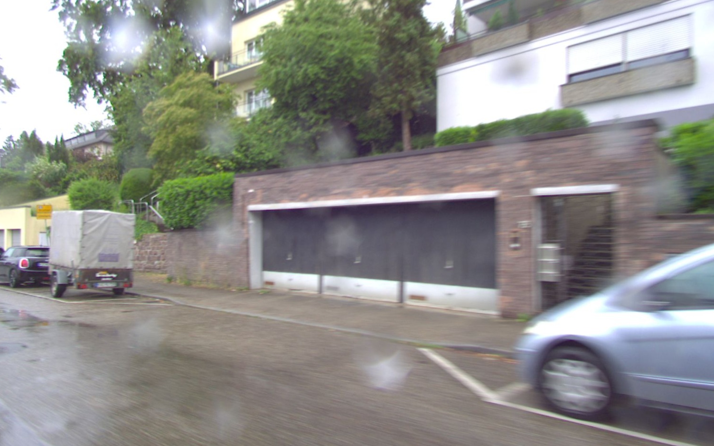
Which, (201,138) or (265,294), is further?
(201,138)

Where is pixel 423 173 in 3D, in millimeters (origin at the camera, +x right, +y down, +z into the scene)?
(1390, -1007, 10050)

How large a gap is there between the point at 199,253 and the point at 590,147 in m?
11.8

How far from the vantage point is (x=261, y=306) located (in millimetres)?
11687

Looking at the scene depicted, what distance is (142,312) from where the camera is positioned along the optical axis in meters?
10.8

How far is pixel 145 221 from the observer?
24.5m

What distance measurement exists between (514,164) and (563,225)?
1.96 m

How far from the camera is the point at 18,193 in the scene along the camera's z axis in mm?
37516

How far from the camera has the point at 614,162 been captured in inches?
305

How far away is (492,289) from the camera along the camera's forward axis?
9574 mm

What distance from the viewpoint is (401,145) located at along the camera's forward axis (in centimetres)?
2551

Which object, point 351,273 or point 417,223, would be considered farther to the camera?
point 351,273

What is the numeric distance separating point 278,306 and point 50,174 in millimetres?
40138

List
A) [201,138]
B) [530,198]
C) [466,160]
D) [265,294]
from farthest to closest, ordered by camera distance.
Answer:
[201,138] → [265,294] → [466,160] → [530,198]

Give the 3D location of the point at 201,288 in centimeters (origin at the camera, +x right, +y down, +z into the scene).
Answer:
(-500, 206, 1504)

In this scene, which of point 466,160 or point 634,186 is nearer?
point 634,186

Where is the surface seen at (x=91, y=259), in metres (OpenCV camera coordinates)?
(-6.99, 0.93, 12.22)

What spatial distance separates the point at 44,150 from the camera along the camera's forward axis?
47.7 metres

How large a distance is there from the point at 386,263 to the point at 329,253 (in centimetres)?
187

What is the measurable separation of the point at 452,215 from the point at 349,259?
3.09 metres

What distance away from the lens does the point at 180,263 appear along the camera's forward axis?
53.0 feet

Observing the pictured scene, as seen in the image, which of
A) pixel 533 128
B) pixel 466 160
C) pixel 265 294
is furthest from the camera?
pixel 533 128

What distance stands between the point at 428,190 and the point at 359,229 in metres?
2.44
